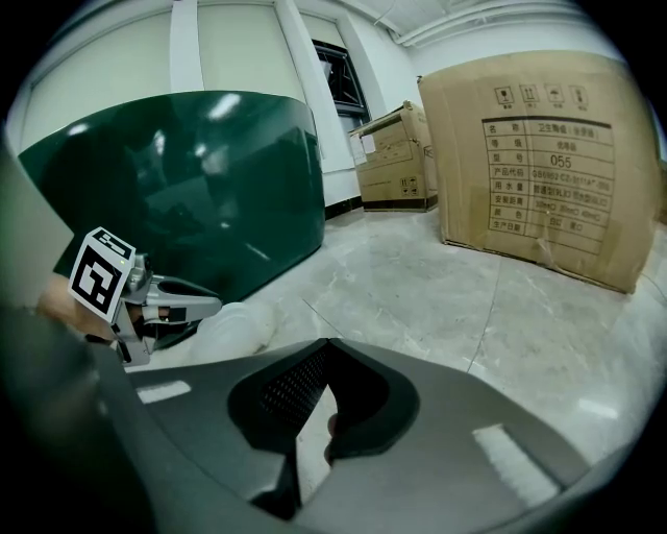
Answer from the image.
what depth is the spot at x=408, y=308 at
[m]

about 0.25m

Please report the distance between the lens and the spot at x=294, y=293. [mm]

about 376mm

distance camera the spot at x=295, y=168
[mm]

about 409mm

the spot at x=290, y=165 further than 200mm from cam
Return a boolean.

true

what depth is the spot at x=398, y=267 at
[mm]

about 362mm

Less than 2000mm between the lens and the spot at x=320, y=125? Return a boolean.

true

